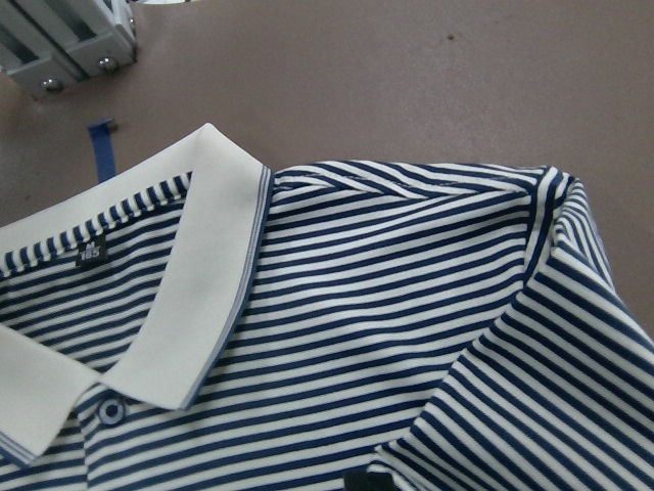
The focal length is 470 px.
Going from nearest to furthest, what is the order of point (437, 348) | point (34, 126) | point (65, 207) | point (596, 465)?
point (596, 465) → point (437, 348) → point (65, 207) → point (34, 126)

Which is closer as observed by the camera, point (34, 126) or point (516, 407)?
point (516, 407)

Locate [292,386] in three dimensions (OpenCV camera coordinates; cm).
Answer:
(-1.4, 5.8, 19.1)

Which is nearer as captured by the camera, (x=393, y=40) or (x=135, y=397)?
(x=135, y=397)

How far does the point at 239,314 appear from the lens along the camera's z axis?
0.199 m

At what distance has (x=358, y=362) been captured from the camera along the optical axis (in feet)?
0.620

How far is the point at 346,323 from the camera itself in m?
0.192

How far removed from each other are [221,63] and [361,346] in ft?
0.546

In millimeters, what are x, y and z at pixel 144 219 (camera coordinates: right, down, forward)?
(-86, -11, 221)

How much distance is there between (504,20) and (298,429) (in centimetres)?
21.2

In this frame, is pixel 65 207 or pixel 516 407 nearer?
pixel 516 407

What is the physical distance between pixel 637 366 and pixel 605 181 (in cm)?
8.1

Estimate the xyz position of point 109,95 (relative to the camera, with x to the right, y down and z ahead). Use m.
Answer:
(-0.118, -0.080, 0.255)

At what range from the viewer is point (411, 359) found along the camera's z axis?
7.17 inches

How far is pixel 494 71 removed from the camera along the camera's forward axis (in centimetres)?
22.4

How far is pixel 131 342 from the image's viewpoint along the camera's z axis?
0.686 feet

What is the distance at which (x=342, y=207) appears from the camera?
0.211 metres

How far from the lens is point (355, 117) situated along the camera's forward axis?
22.9cm

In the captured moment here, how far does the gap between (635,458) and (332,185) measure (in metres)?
0.149

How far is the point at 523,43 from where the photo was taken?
226mm

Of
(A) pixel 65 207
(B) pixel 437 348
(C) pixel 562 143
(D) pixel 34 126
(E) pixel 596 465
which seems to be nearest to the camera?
(E) pixel 596 465

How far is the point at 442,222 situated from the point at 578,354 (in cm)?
6.9

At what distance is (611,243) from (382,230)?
92 millimetres
